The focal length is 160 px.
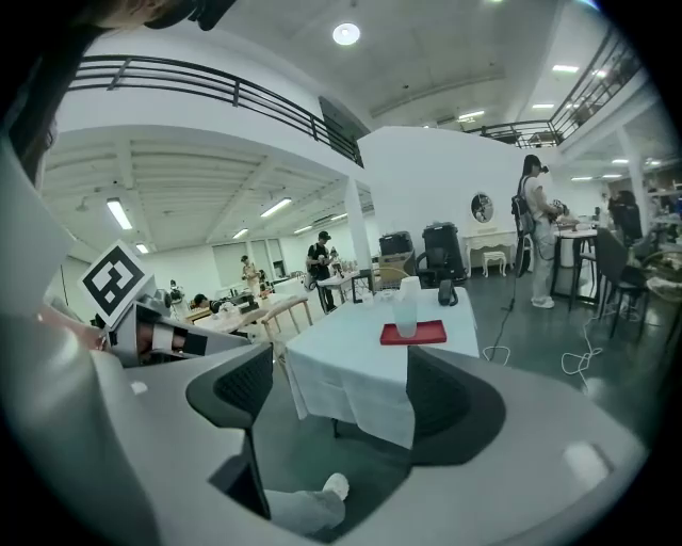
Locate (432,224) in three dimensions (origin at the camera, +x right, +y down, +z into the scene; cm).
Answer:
(159.7, -79.8, 250.9)

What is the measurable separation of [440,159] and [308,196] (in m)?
3.136

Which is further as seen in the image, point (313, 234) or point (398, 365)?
point (313, 234)

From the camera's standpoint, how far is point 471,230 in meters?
2.407

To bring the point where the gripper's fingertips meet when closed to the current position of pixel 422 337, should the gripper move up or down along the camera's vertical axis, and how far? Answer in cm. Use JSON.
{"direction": "down", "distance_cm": 14.4}

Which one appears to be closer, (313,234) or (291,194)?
(291,194)

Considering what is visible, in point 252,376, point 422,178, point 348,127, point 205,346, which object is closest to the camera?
point 252,376

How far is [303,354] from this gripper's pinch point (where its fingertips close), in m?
0.465

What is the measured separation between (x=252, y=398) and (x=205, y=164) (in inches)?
109.94

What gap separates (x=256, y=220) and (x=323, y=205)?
2059 mm

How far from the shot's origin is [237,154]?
1682mm

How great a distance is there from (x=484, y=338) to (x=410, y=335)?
48.60 inches

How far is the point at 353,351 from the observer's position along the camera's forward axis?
0.456 m

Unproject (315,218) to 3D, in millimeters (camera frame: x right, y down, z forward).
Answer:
(-764, -1706, 5059)

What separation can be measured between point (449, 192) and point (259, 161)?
10.805 ft

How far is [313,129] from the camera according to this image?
2.337 metres

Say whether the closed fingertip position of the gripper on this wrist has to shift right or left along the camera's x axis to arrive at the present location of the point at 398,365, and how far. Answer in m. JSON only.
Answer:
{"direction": "right", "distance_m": 0.150}

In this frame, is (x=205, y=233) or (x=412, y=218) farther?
(x=205, y=233)

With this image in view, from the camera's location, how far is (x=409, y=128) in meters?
2.564

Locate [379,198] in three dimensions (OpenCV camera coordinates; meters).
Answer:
(0.879, -1.565, 3.292)

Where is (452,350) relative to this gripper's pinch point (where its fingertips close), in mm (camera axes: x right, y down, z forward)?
(289, 146, 225)

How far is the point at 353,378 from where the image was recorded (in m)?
0.374

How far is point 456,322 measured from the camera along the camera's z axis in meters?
0.436

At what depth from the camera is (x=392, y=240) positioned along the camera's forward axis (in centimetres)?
276.6

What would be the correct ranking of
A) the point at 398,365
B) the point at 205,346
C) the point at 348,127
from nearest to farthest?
the point at 205,346, the point at 398,365, the point at 348,127

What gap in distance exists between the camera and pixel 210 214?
309.2cm

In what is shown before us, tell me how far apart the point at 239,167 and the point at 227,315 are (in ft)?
7.007
